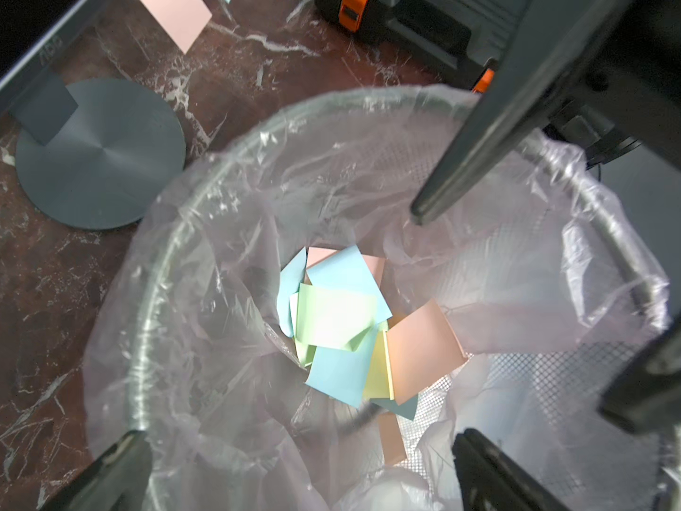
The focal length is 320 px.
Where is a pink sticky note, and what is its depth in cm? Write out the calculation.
Pixel: (422, 343)
Endpoints: (391, 368), (451, 328)
Span in pixels = √((451 − 391)² + (368 − 328)²) = 72 px
Actual span ≈ 5.8 cm
Distance = focal length × actual span / span in pixels = 320 × 5.8 / 72 = 25.8 cm
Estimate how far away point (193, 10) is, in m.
0.318
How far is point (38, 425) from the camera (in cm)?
33.4
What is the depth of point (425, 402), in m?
0.274
